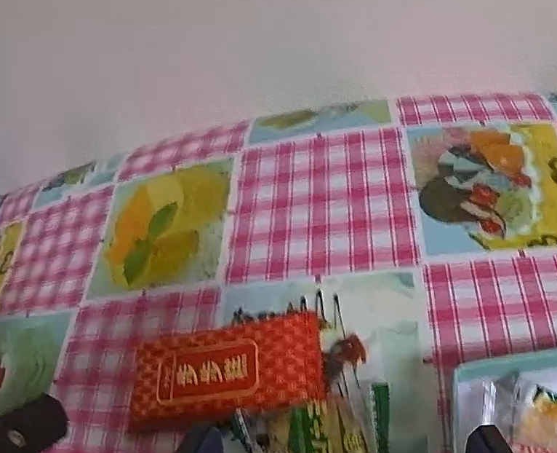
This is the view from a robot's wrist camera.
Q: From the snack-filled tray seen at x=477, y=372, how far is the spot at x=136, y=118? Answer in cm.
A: roughly 36.4 centimetres
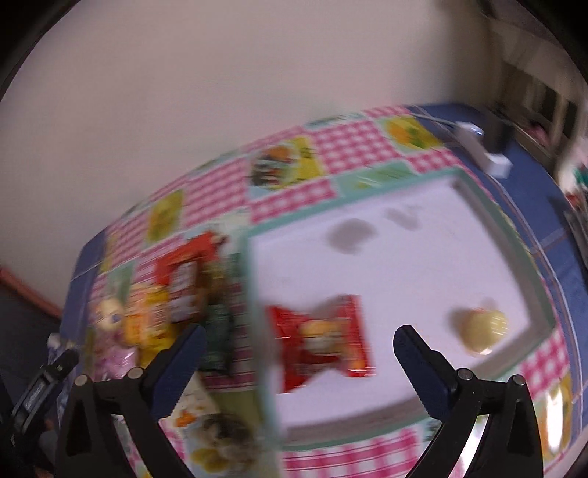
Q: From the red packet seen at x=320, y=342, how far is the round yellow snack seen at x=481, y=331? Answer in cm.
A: roughly 14.7 centimetres
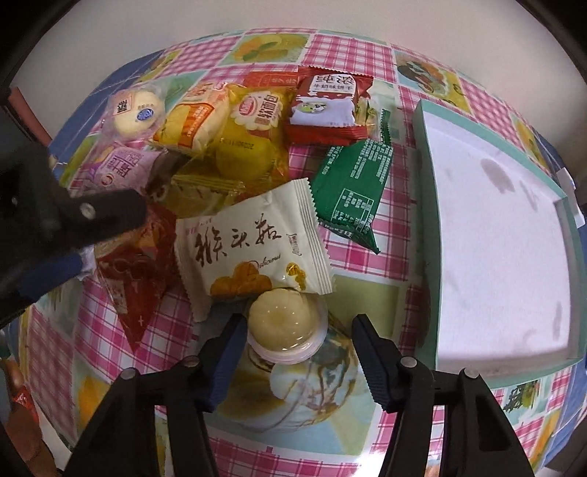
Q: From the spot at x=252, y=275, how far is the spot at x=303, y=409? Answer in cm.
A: roughly 8.3 centimetres
